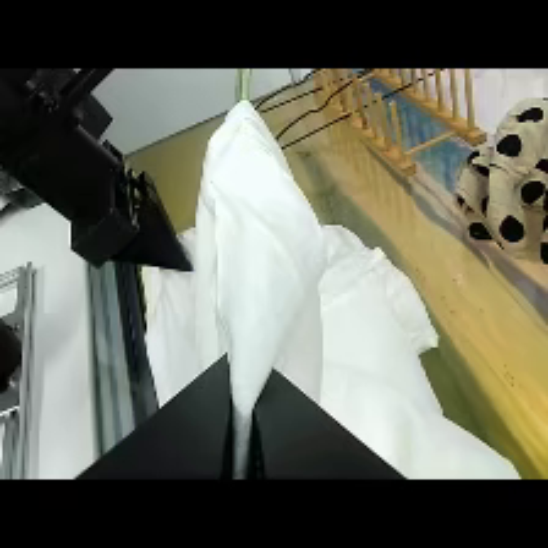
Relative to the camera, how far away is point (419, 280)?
625 millimetres

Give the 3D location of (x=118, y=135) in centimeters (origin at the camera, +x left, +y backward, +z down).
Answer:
(24.8, -117.2, -34.6)

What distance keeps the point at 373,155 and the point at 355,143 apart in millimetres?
51

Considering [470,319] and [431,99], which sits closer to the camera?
[470,319]

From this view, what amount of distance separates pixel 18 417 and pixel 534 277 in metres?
0.587

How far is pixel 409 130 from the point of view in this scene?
2.761 feet

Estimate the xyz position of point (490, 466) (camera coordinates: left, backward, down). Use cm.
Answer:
(-18.2, -40.6, 11.8)

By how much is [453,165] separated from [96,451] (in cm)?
57.7

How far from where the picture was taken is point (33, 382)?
696 millimetres

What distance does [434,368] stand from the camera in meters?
0.538

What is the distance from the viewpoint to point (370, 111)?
901 millimetres

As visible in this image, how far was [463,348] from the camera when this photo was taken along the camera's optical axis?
54.4cm

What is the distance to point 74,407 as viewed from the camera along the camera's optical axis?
2.155 ft

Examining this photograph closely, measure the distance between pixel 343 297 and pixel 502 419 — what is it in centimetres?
18.3

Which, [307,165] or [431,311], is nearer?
[431,311]

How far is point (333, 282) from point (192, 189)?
42.9 centimetres

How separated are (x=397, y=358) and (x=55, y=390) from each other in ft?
1.337

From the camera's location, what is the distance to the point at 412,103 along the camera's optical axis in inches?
35.23

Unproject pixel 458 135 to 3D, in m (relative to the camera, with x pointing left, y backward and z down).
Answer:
(-0.312, -0.795, -0.235)

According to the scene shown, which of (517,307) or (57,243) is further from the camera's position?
(57,243)

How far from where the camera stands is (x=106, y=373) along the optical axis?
0.682 m

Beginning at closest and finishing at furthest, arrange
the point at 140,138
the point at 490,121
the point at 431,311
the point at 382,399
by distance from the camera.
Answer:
the point at 382,399, the point at 431,311, the point at 490,121, the point at 140,138

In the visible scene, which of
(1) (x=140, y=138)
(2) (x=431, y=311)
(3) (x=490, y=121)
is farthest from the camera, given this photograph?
(1) (x=140, y=138)
